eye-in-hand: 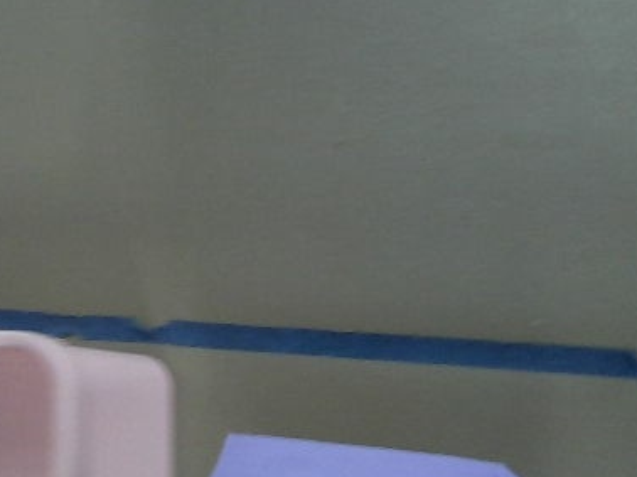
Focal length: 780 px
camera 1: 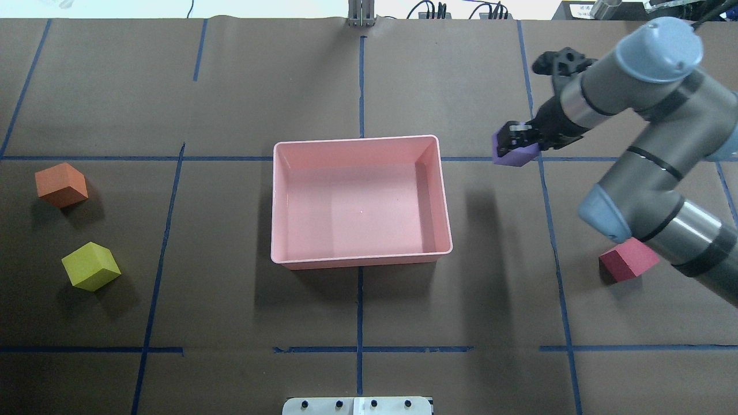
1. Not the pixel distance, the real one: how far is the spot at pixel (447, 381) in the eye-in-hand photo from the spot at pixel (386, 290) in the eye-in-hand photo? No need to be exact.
4 centimetres
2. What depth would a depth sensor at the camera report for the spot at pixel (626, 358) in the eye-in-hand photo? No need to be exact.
27 centimetres
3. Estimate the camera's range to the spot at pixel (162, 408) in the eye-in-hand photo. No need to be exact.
28 centimetres
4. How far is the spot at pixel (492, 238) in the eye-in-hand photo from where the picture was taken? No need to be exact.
29 centimetres
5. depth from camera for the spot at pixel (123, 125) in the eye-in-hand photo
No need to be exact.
31 centimetres
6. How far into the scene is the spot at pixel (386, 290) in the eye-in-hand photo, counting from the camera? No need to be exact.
29 centimetres
